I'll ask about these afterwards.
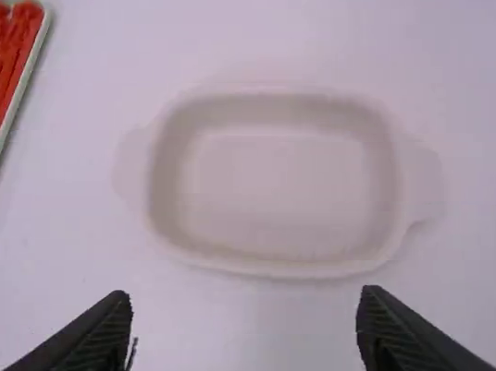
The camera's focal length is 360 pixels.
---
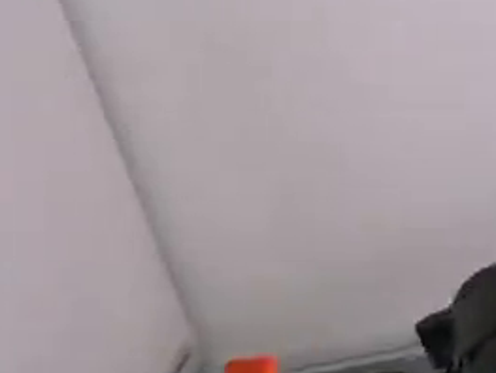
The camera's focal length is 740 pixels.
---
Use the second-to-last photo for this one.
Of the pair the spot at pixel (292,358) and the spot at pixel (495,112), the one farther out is the spot at pixel (495,112).
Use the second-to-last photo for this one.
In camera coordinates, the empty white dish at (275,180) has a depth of 0.30 m.
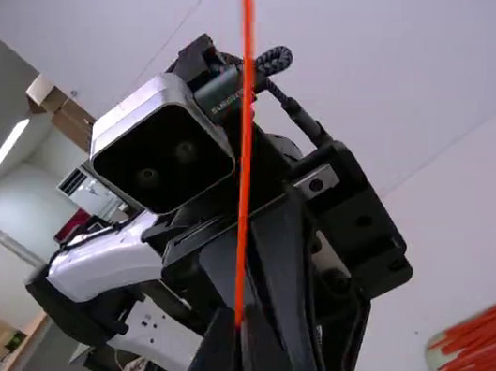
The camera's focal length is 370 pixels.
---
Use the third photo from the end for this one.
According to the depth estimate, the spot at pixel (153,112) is 0.34 m from the camera.
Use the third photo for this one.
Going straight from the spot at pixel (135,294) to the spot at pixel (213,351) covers 0.43 m.
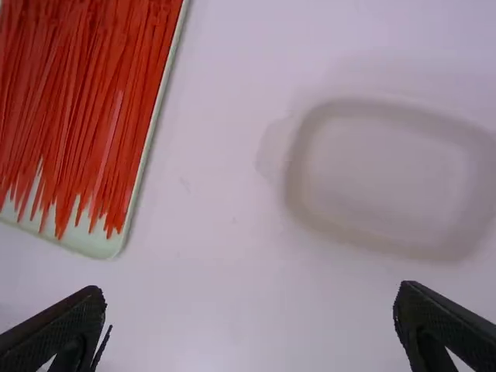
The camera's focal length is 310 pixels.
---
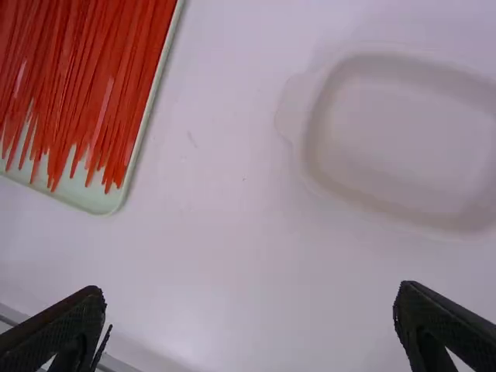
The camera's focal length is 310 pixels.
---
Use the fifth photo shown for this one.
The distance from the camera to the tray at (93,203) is 0.35 m.
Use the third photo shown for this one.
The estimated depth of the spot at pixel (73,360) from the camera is 1.90 m.
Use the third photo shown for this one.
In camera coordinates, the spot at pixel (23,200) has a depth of 4.22 m.
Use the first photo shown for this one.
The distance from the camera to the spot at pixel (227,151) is 0.32 m.
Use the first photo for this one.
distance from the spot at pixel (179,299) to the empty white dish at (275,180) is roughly 0.12 m
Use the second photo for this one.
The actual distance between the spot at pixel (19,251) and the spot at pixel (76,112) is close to 0.24 m.
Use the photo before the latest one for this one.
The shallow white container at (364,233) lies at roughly 0.31 m from the camera.
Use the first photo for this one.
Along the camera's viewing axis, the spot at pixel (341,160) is 0.30 m out.
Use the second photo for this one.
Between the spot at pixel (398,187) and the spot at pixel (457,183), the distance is 0.07 m.
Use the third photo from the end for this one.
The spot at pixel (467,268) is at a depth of 0.60 m.
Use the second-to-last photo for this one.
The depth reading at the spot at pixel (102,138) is 0.37 m.
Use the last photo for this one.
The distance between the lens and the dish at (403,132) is 0.29 m.
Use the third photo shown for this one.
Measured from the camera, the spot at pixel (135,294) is 0.46 m away.
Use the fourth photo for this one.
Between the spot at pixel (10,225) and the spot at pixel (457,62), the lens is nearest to the spot at pixel (457,62).
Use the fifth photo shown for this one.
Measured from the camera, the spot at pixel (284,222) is 0.32 m away.
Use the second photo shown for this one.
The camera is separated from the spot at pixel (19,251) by 0.75 m.
